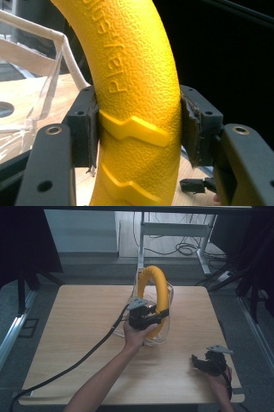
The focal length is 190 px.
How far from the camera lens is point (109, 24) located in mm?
77

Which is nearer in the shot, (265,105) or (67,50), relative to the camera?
(67,50)

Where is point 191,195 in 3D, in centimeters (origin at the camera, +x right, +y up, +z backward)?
(10.0, -17.1, -35.0)

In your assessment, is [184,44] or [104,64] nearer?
[104,64]

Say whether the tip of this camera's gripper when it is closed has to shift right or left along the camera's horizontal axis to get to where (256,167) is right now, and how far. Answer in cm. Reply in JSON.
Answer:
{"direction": "right", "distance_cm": 3.9}

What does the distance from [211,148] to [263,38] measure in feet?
3.43

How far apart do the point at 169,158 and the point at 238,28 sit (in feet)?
3.49

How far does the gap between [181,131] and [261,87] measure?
106.5 centimetres

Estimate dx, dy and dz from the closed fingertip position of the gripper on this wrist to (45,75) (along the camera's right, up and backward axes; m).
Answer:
(-0.112, 0.030, -0.117)

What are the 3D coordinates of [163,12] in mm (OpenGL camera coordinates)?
(156, 546, -1131)

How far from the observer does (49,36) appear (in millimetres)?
196

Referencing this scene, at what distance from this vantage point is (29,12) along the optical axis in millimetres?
1652

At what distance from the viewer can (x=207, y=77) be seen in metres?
1.09

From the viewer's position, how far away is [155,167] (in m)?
0.08

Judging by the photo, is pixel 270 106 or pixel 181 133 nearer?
pixel 181 133

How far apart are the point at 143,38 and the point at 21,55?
0.631 feet

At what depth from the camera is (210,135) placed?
80 millimetres

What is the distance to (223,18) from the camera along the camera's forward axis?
972 millimetres

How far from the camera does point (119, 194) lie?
8.4cm

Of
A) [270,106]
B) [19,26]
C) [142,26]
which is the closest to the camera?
[142,26]

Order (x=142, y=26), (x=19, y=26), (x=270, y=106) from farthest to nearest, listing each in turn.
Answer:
(x=270, y=106) > (x=19, y=26) > (x=142, y=26)

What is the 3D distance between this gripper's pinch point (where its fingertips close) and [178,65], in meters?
1.10

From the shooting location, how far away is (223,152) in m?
0.07

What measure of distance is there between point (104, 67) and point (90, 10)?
0.081ft

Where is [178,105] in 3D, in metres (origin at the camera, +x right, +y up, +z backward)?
(0.020, -0.001, -0.091)

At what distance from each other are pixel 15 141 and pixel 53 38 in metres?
0.18

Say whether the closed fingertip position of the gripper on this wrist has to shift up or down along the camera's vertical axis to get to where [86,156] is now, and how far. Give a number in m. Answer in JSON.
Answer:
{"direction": "down", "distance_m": 0.028}
